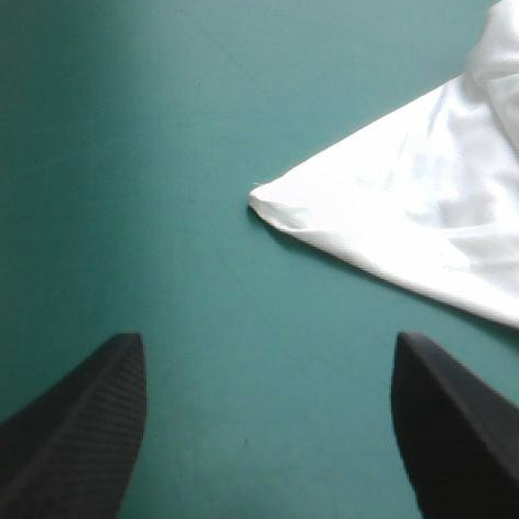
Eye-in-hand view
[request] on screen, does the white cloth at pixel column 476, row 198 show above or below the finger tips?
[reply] The white cloth at pixel column 476, row 198 appears above the finger tips in the photo.
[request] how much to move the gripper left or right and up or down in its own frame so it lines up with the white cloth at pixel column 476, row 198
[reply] It's 12.1 cm right and 2.5 cm down.
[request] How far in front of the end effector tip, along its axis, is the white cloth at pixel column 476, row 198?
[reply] 20.0 cm from the fingertips.
